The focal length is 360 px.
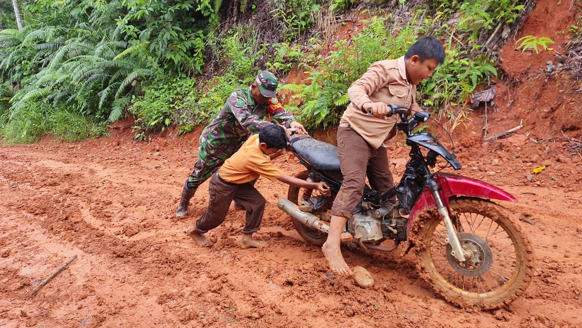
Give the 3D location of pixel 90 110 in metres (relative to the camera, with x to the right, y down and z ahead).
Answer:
(-6.02, -1.61, 10.79)

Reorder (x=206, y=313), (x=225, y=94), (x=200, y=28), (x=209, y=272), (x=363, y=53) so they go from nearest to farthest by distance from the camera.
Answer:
(x=206, y=313) < (x=209, y=272) < (x=363, y=53) < (x=225, y=94) < (x=200, y=28)

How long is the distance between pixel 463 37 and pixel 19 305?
677 centimetres

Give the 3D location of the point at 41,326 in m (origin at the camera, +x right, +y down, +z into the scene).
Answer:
(-1.88, 1.22, 2.72)

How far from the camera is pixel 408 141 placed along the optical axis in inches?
112

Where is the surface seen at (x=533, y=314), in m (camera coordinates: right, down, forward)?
(1.72, 1.06, 2.53)

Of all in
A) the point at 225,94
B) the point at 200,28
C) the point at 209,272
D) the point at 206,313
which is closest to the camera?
the point at 206,313

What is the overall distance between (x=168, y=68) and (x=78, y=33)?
4.38m

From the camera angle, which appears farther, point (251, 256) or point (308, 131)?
point (308, 131)

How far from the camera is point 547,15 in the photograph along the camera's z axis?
540 centimetres

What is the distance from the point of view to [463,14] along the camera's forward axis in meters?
6.05

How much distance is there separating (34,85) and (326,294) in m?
12.5

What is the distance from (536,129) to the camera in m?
4.95

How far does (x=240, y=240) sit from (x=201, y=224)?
1.55 ft

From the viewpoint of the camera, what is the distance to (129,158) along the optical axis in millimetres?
8058

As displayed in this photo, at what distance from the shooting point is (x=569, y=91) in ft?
15.8

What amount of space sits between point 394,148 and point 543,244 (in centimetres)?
267

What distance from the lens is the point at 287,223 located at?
4365mm

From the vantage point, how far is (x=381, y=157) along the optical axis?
3.43 metres

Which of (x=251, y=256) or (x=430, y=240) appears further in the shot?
(x=251, y=256)

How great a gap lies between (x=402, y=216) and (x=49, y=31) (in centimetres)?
1360

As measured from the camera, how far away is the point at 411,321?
2561mm

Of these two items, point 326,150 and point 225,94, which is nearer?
point 326,150
